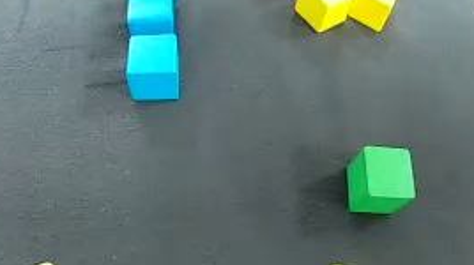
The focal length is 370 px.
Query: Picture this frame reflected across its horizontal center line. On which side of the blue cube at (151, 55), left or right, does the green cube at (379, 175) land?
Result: right
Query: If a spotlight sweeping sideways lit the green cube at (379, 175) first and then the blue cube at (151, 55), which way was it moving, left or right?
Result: left
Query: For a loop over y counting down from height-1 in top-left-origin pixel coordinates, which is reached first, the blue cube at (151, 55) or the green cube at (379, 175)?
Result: the green cube
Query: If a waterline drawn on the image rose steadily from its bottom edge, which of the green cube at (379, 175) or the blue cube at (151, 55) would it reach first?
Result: the green cube
